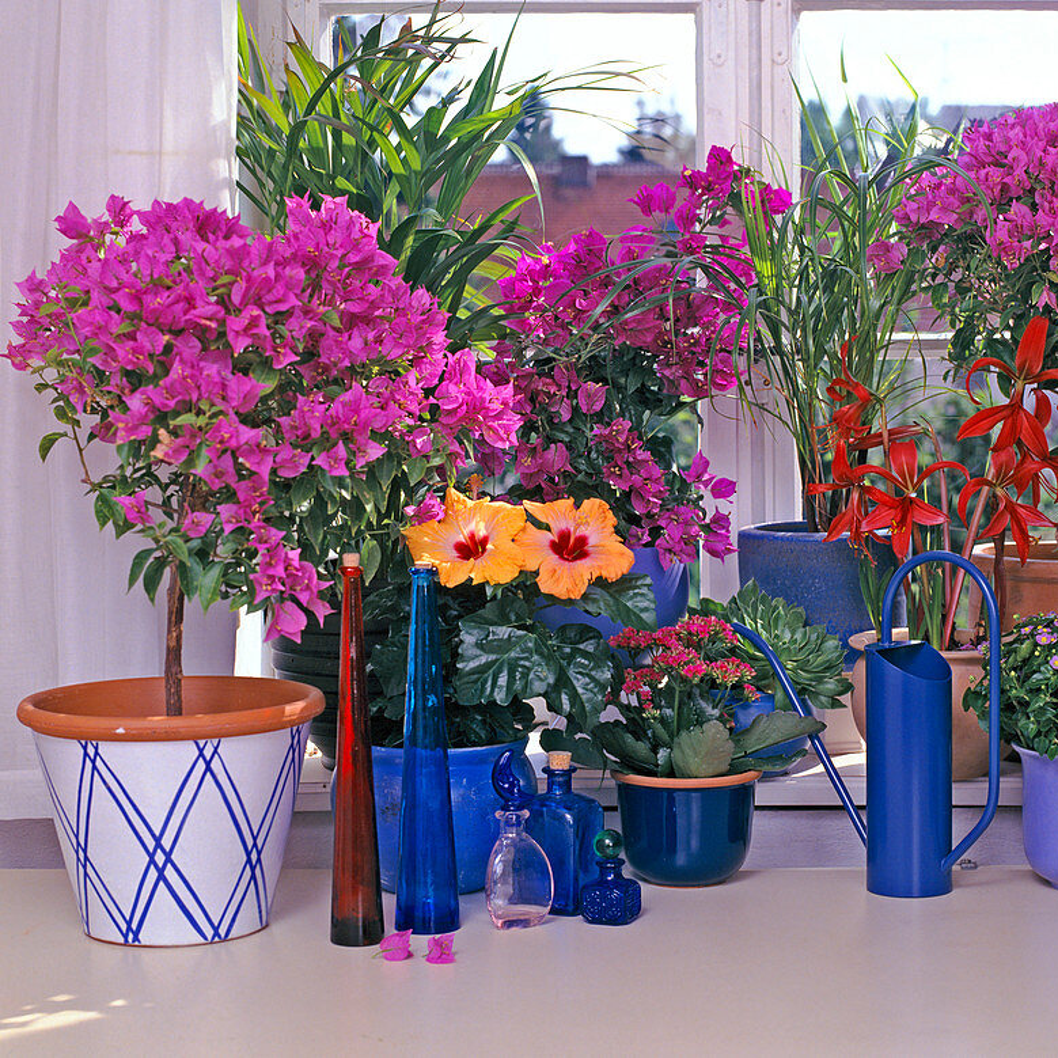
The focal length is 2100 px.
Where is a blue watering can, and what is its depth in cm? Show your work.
Location: (909, 750)
Opposite edges: (909, 560), (909, 897)
Size in the image = 897 − 560 = 337 px
True size ≈ 30.1 cm
Distance = focal length × true size / size in the image = 2100 × 30.1 / 337 = 187.6 cm
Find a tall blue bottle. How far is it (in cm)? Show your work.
Location: (424, 778)
Opposite edges: (424, 564), (428, 935)
Size in the image = √((428 − 424)² + (935 − 564)²) = 371 px
True size ≈ 31.4 cm
Distance = focal length × true size / size in the image = 2100 × 31.4 / 371 = 177.7 cm
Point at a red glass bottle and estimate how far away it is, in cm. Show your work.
Location: (353, 787)
Opposite edges: (349, 553), (356, 941)
Size in the image = √((356 − 349)² + (941 − 553)²) = 388 px
True size ≈ 32.6 cm
Distance = focal length × true size / size in the image = 2100 × 32.6 / 388 = 176.4 cm
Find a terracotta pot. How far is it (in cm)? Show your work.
Location: (173, 801)
Opposite edges: (158, 941), (190, 675)
Size in the image = √((190 − 158)² + (941 − 675)²) = 268 px
True size ≈ 22.5 cm
Distance = focal length × true size / size in the image = 2100 × 22.5 / 268 = 176.3 cm
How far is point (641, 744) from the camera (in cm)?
188.2
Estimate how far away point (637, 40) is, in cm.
237.2
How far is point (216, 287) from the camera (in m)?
1.722
